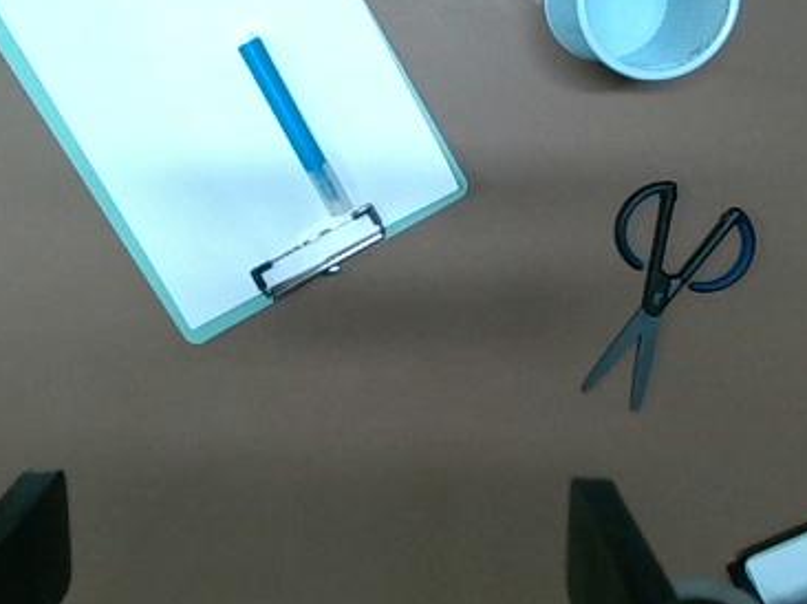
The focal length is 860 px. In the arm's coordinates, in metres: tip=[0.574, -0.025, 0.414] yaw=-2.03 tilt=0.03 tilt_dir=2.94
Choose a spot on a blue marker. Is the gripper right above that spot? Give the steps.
Blue marker: pixel (256, 58)
Where the gripper would land: (355, 187)
Error right in the picture ≈ -0.060 m
Error up in the picture ≈ 0.086 m
Picture right, in the arm's axes = (cos(yaw), sin(yaw)) = (cos(-2.03), sin(-2.03)) = (-0.443, -0.896)
Picture up, in the arm's axes = (-sin(yaw), cos(yaw)) = (0.896, -0.443)
Move = error right * picture right + error up * picture up = -0.060 * (-0.443, -0.896) + 0.086 * (0.896, -0.443) = (0.104, 0.016) m
Target = tip + move = (0.574, -0.025) + (0.104, 0.016) = (0.678, -0.009) m
Length of the move = sqrt(0.104^2 + 0.016^2) = 0.105 m
Lined up (within 0.02 m)? 0.105 >= 0.02, so no
